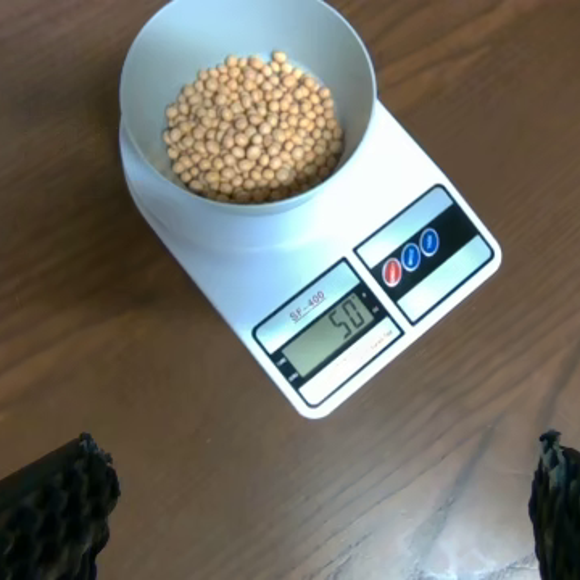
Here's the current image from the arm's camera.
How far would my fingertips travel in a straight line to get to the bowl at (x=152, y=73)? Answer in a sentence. Measured from the fingertips, the bowl at (x=152, y=73) is 23.0 centimeters away.
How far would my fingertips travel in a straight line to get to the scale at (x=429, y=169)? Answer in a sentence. Measured from the fingertips, the scale at (x=429, y=169) is 24.7 centimeters away.
